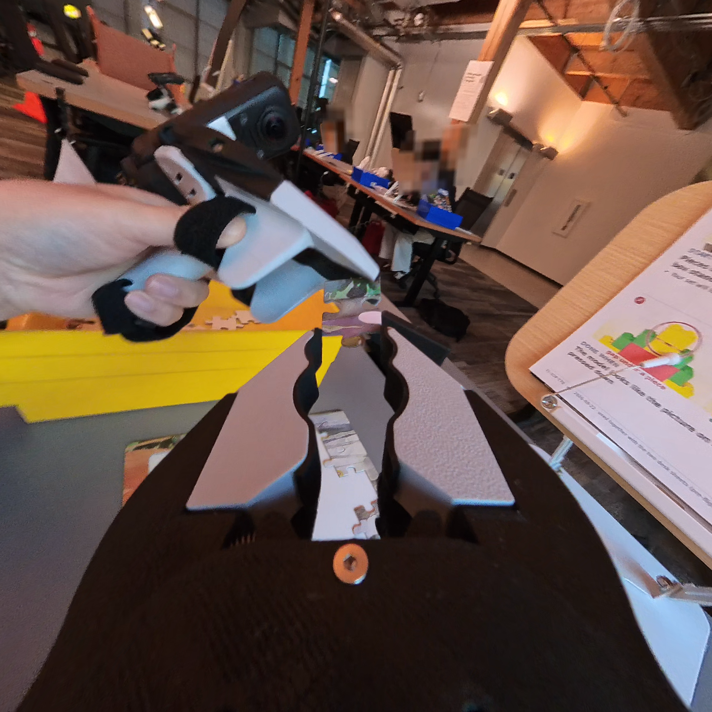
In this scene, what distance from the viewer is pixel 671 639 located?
276 millimetres

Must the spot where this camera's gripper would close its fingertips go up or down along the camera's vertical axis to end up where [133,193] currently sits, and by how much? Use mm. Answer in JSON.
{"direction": "up", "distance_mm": 76}

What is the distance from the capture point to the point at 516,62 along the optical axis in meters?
4.712

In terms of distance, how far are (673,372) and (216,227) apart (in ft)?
1.105

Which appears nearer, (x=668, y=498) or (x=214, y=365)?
(x=668, y=498)

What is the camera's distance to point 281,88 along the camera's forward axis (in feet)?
0.658

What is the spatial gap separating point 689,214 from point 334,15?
725.3cm

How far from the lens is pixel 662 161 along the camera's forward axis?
4.876 m

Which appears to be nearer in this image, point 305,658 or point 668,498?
point 305,658

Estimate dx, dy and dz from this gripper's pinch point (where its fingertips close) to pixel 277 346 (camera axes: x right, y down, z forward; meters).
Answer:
(-0.077, 0.004, 0.147)

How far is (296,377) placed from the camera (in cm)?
10.0

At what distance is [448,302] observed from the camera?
10.266 ft

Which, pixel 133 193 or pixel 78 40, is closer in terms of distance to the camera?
pixel 133 193

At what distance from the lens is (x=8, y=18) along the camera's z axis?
112.8 centimetres

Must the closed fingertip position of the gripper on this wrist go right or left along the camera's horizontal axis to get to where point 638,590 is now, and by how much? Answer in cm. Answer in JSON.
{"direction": "right", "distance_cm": 29.0}

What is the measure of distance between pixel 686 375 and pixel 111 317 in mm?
393

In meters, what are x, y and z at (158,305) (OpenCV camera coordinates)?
(-0.111, -0.029, 0.168)

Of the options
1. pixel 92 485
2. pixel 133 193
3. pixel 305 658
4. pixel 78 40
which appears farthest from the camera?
pixel 78 40

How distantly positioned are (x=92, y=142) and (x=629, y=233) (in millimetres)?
1872

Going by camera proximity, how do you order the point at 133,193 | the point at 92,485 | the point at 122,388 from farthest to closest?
1. the point at 122,388
2. the point at 92,485
3. the point at 133,193

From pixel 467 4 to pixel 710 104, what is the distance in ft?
12.742

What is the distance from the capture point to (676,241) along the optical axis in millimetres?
250

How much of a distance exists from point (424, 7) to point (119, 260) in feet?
22.290

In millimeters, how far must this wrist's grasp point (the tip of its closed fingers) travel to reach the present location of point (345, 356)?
317

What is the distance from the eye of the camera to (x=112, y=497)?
22.4cm

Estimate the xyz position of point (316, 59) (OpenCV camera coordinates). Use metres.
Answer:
(-0.315, -2.346, 2.364)

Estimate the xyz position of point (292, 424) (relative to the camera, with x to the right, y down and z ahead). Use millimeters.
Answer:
(-17, 19, 82)
